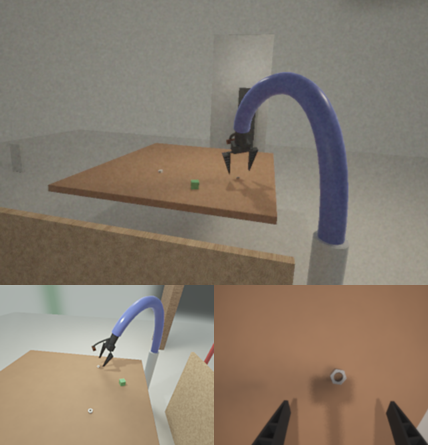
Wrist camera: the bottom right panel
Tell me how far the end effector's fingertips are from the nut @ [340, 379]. 0.043 m, roughly.
